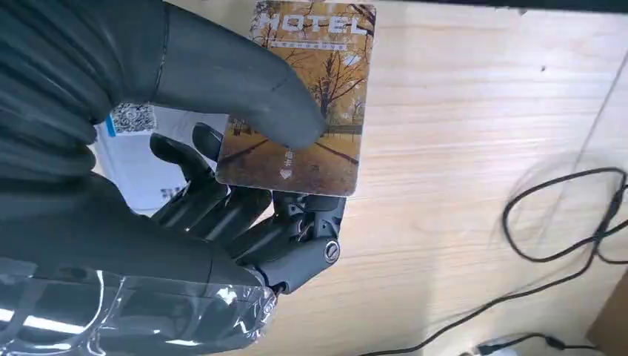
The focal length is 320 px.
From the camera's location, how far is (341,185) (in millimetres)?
117

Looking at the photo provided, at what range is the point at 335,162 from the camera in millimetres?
118

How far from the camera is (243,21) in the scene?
189 millimetres
